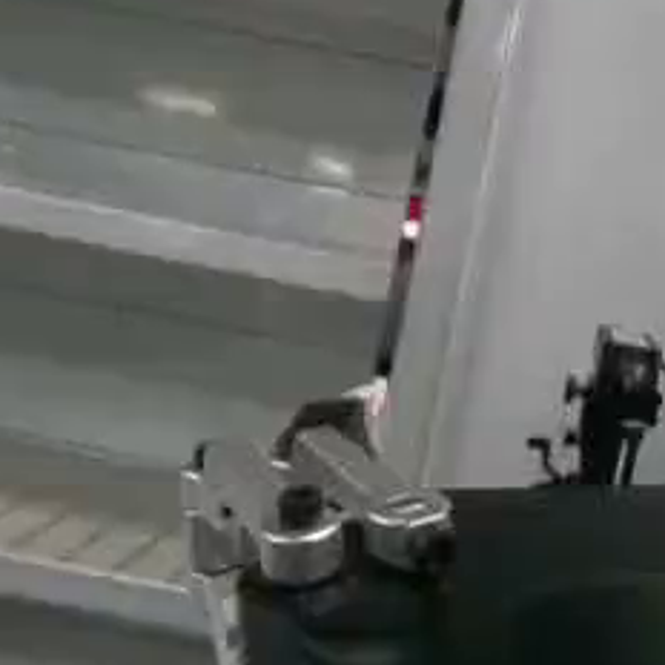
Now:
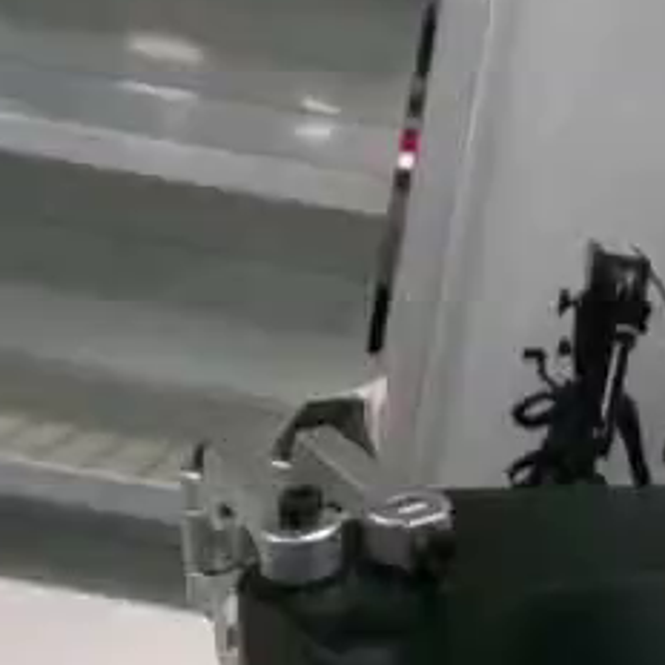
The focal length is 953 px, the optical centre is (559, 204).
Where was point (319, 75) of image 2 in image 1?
[324, 150]
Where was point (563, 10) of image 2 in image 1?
[576, 86]
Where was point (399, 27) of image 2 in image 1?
[407, 101]
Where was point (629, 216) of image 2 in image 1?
[636, 300]
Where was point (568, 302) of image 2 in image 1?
[576, 390]
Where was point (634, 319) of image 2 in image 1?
[644, 413]
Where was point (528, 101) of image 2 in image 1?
[539, 178]
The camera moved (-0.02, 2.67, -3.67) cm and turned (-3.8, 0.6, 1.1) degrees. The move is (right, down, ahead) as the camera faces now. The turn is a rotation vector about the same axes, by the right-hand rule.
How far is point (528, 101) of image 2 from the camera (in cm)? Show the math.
In image 1: (539, 178)
Lens distortion: small
With the camera's turn undone = (539, 178) rotated by (3.8, -0.6, -1.1) degrees = (528, 115)
Shift in y = 115 - 101 = 14 px
Pixels from centre = 115 - 204 = -89 px
Depth = (focal length * move down - pixels from centre * move ahead) / shift = (953 * 2.67 - (-89) * (-3.67)) / 14 = (2544.51 - 326.63) / 14 = 2217.88 / 14 = 158.4 cm
